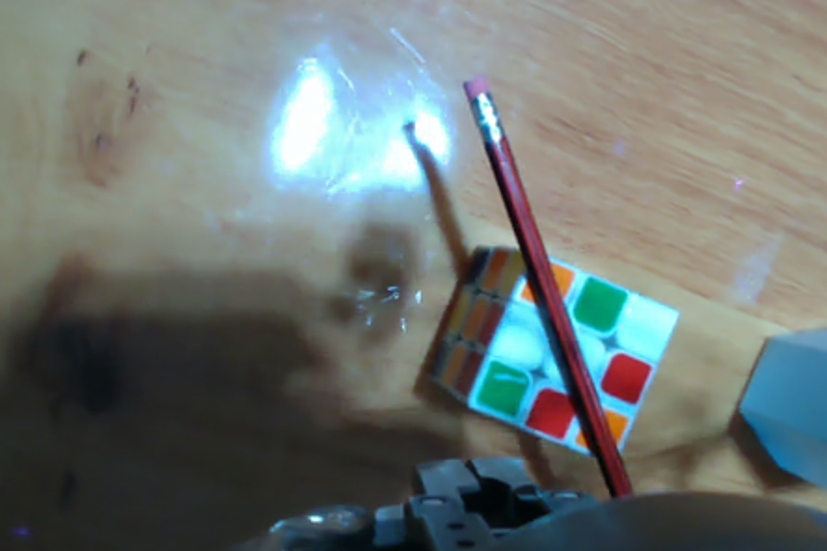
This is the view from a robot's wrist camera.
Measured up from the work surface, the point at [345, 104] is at 0.0 cm.
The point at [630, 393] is 5.5 cm above the work surface.
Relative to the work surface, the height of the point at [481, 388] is 5.6 cm.
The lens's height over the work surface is 31.7 cm.
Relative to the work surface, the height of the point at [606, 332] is 5.6 cm.
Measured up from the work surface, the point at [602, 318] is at 5.6 cm.
